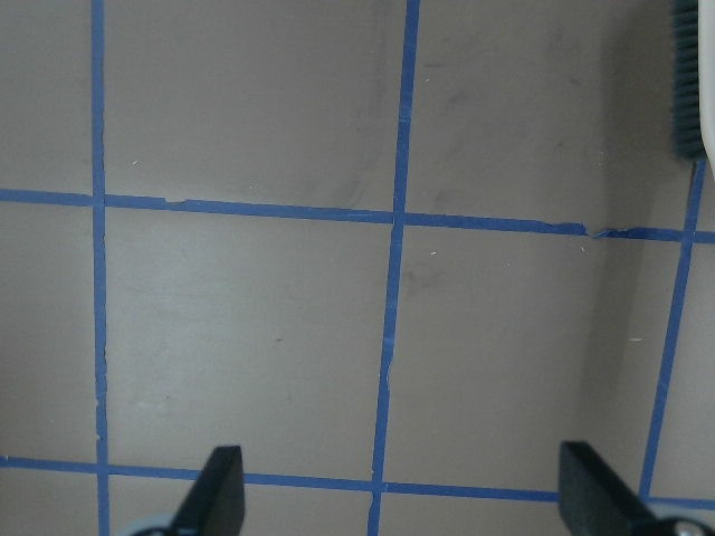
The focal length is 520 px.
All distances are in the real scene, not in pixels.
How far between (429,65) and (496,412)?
0.968ft

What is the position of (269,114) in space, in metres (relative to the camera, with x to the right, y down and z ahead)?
(-0.075, -0.119, 0.409)

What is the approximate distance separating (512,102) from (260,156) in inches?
8.02

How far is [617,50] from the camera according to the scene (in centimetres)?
39.8

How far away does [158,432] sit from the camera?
45.5 cm

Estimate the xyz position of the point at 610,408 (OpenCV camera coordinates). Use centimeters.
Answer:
(21.4, 12.5, 44.7)

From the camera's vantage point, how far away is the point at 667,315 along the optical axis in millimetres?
433

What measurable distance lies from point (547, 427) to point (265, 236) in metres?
0.29

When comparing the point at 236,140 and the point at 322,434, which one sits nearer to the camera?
the point at 236,140

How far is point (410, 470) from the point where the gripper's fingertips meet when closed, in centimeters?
32.5

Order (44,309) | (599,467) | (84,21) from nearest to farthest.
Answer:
1. (599,467)
2. (84,21)
3. (44,309)

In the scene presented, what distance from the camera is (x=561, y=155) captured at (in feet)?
1.35

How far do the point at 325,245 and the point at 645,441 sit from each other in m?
0.33

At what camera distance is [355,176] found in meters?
0.42

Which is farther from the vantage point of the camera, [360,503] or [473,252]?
[360,503]

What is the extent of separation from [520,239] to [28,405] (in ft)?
1.47

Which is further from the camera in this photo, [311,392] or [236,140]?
[311,392]

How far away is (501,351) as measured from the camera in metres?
0.44

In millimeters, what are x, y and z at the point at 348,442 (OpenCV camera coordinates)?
(-14, 157, 455)

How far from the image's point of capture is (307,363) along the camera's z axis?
44.3cm

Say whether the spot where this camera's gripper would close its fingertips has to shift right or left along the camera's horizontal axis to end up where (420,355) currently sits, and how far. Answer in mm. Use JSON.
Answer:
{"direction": "right", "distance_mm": 37}

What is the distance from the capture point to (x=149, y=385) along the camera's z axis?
0.45 meters

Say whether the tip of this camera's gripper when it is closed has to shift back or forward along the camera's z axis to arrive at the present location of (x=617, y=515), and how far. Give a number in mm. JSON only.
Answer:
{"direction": "back", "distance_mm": 48}

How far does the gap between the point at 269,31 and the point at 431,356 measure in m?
0.29

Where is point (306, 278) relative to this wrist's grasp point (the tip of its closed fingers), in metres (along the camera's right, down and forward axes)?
(-0.059, -0.048, 0.271)

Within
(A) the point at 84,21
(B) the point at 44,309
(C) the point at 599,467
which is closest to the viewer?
(C) the point at 599,467

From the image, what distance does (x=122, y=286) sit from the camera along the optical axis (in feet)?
1.42
